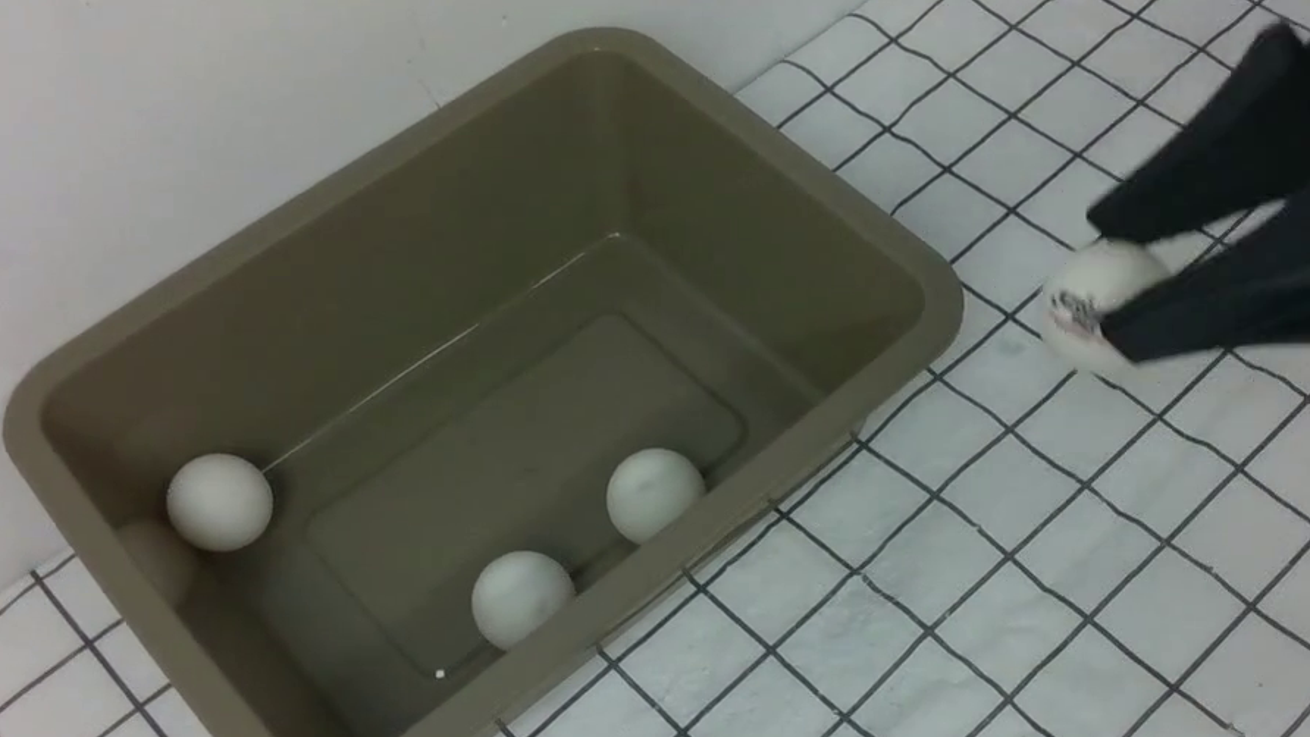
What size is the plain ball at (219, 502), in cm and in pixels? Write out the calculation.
Actual span ≈ 4.0 cm
Edges: (219, 454), (219, 551)
Span in the image = 551 - 454 = 97 px
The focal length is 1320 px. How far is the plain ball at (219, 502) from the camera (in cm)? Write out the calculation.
Depth = focal length × actual span / span in the image = 1320 × 4.0 / 97 = 54.4 cm
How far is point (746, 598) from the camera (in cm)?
53.0
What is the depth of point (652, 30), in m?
0.61
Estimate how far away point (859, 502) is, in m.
0.55
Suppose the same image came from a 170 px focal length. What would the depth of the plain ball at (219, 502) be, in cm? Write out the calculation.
Depth = focal length × actual span / span in the image = 170 × 4.0 / 97 = 7.0 cm
